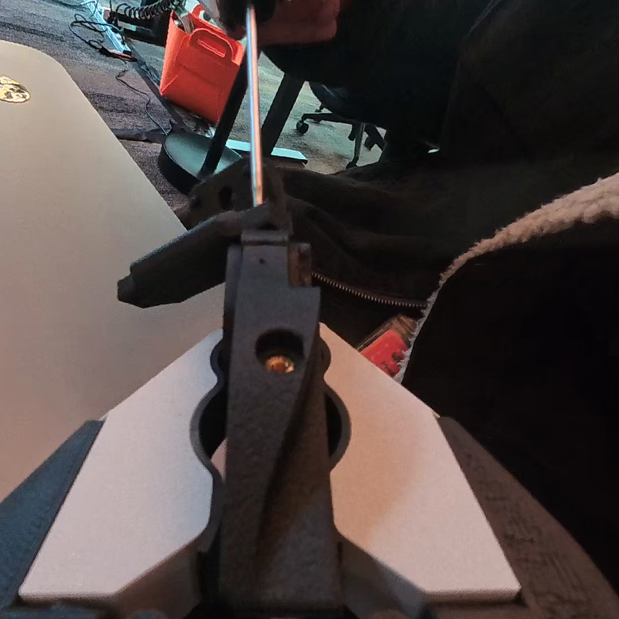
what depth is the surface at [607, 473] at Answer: Estimated at 29.0 cm.
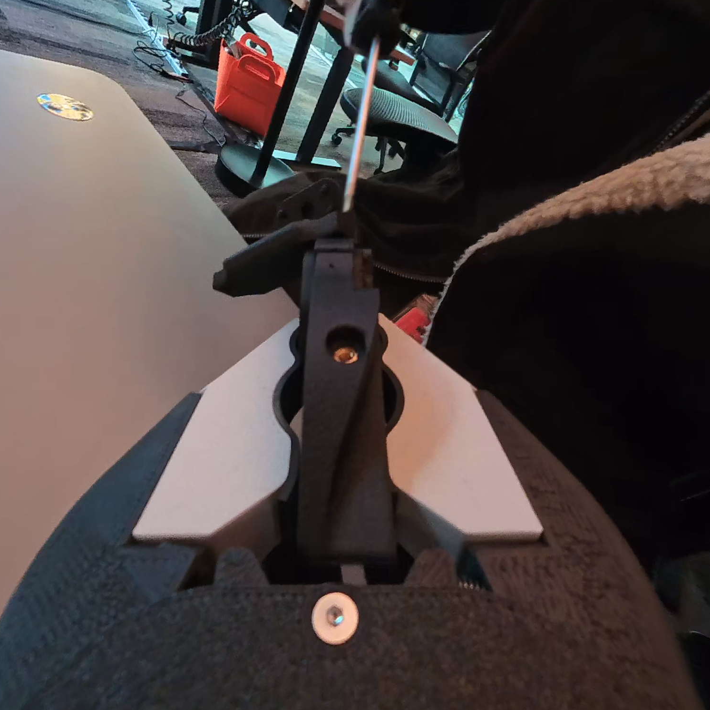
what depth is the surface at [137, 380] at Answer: Estimated at 18.3 cm.
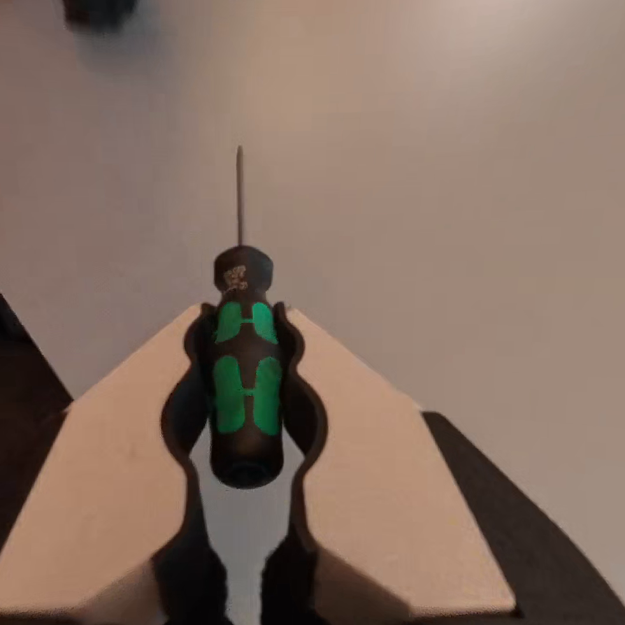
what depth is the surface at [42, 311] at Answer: Estimated at 21.5 cm.
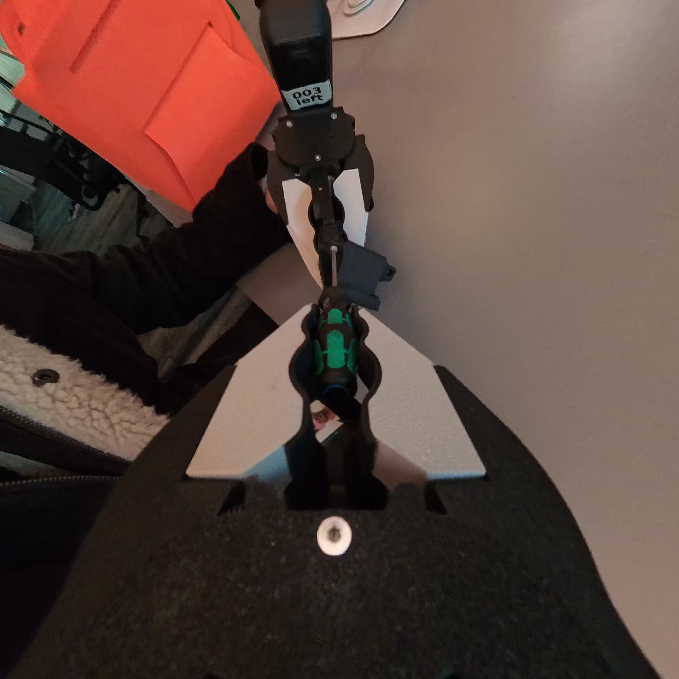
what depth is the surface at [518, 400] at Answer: Estimated at 22.7 cm.
